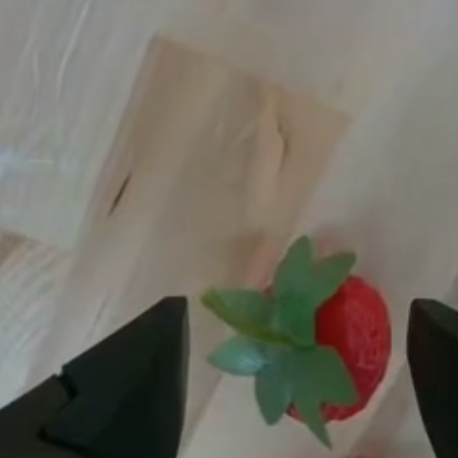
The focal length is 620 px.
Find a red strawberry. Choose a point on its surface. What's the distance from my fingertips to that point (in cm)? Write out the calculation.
Where the fingertips would meet: at (301, 324), depth ≈ 11.0 cm
Red strawberry: at (308, 344), depth ≈ 11.9 cm
Forward = object depth - fingertip depth = 11.9 - 11.0 = 0.9 cm
Right of the fingertips ≈ 0.2 cm
Down from the fingertips ≈ 0.6 cm
Distance = sqrt(forward^2 + right^2 + down^2) = sqrt(0.9^2 + 0.2^2 + 0.6^2) = 1.1 cm
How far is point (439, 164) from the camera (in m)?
0.135
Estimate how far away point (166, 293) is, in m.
0.136
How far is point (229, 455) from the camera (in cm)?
15.7
